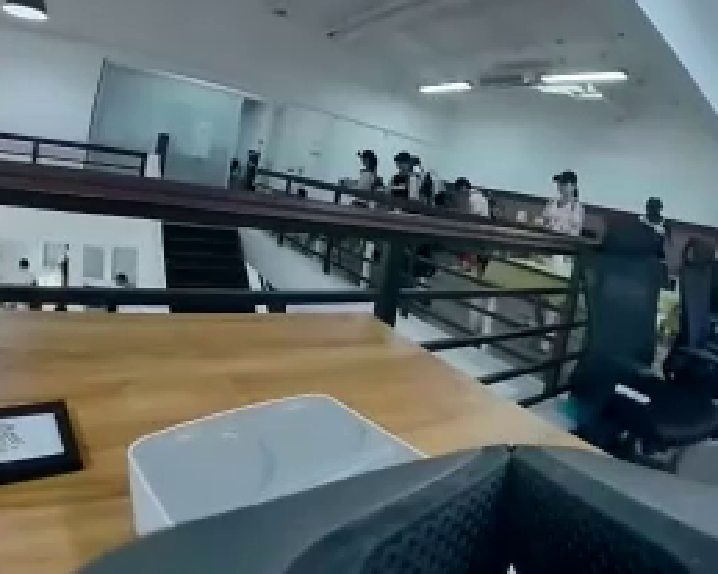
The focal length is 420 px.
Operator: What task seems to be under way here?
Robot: It isn't clear, as the gripper is over a wooden table but doesn't visibly hold anything.
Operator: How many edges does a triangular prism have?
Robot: A triangular prism has nine edges.
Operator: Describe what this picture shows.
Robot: A wooden table with a pale rounded object and a dark-framed sign stands beside a dark railing, with several people, office chairs and a staircase in the bright indoor space beyond.
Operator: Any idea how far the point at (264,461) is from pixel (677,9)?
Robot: 3.03 metres
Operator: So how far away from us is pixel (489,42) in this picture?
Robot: 5.43 metres
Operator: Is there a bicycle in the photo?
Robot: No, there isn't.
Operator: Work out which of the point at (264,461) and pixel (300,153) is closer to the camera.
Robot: The point at (264,461)
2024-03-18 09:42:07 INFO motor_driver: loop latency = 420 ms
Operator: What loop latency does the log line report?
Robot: The log line reports a loop latency of 420 ms.
